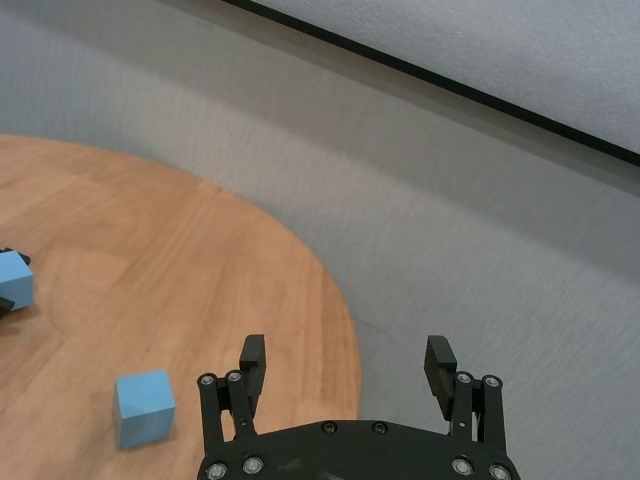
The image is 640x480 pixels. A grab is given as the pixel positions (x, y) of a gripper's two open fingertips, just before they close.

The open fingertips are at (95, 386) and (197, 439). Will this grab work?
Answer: Yes

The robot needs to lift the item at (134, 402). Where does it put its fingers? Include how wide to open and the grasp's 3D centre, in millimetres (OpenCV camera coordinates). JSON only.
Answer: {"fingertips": [[93, 426], [184, 406]], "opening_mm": 54, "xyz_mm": [-114, 110, 249]}

